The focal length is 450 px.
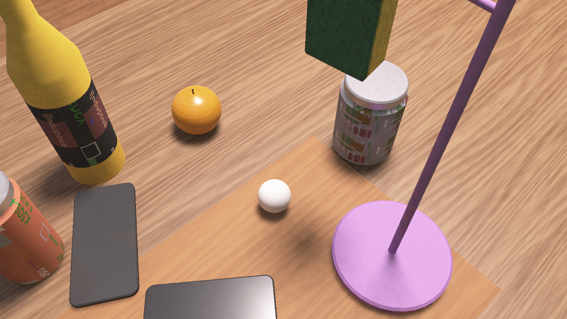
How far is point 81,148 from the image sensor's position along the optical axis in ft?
1.833

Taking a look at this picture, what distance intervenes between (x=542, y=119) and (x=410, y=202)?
381 millimetres

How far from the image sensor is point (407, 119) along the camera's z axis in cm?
69.9

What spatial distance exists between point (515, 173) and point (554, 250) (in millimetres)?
118

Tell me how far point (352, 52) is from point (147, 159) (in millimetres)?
376

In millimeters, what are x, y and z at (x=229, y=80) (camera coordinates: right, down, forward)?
(-89, -131, 747)

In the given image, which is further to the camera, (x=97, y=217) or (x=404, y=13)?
(x=404, y=13)

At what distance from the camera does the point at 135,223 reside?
0.576m

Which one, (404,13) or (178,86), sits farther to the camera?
(404,13)

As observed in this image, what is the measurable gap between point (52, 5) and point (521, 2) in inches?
70.14

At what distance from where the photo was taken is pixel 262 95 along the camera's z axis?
0.726 meters

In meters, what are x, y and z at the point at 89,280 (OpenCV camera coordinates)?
(-0.226, 0.140, 0.528)

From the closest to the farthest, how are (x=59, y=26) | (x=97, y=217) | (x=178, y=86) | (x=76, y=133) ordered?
(x=76, y=133) → (x=97, y=217) → (x=178, y=86) → (x=59, y=26)

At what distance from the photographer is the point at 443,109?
2.338 ft

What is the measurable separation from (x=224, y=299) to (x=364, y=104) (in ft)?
0.923

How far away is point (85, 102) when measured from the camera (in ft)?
1.710

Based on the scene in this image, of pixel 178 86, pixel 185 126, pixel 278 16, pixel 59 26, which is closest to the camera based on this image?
pixel 185 126

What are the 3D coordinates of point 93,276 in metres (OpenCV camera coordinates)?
(-0.223, 0.137, 0.531)

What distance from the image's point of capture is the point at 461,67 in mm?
772

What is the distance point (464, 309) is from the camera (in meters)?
0.521

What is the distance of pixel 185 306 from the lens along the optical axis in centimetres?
51.1

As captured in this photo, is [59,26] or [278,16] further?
[59,26]

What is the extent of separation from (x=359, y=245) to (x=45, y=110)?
39.2 cm
